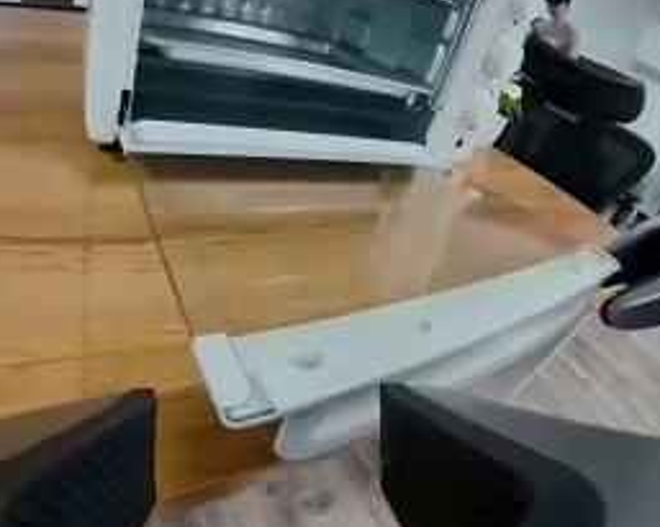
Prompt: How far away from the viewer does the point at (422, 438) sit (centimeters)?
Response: 8.3cm

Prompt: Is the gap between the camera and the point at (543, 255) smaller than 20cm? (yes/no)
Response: no

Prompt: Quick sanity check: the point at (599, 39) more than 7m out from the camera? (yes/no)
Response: no

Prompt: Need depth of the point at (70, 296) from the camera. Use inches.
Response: 6.3in

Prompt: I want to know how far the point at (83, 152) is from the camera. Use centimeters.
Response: 24.7cm

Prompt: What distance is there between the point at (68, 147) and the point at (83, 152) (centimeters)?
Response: 1.4cm

